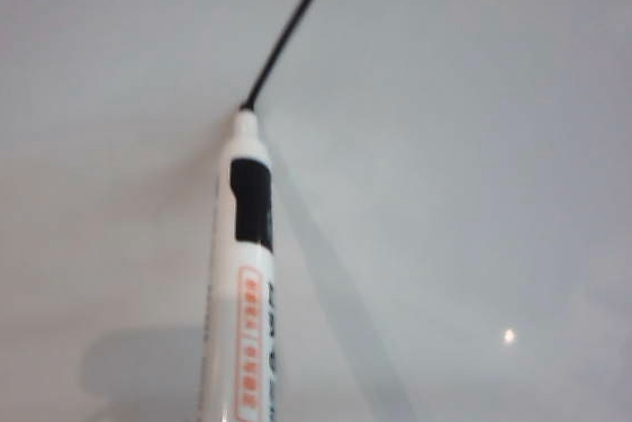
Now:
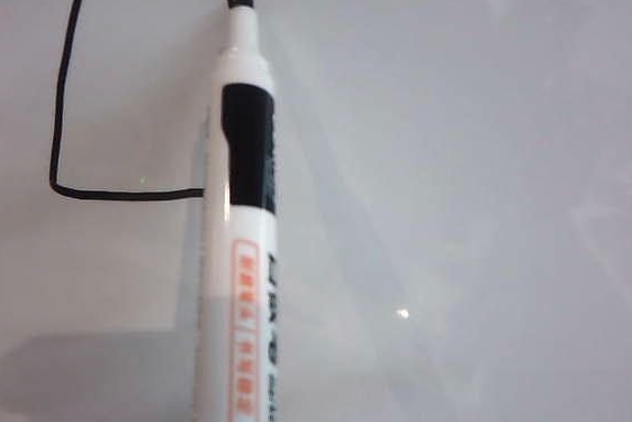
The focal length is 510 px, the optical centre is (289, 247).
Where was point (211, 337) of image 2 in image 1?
moved
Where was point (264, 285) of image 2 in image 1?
moved
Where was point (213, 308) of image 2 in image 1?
moved
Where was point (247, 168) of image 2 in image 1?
moved
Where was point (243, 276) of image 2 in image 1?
moved
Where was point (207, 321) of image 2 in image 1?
moved
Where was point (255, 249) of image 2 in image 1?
moved
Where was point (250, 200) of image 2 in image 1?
moved
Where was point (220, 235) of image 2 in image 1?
moved
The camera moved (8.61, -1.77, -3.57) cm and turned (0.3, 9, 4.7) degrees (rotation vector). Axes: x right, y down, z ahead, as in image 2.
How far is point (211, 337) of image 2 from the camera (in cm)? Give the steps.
Match in image 1: it moved, so can't triangulate
Estimated depth: about 9.0 cm
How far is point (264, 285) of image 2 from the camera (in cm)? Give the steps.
Match in image 1: it moved, so can't triangulate
Estimated depth: about 9.4 cm
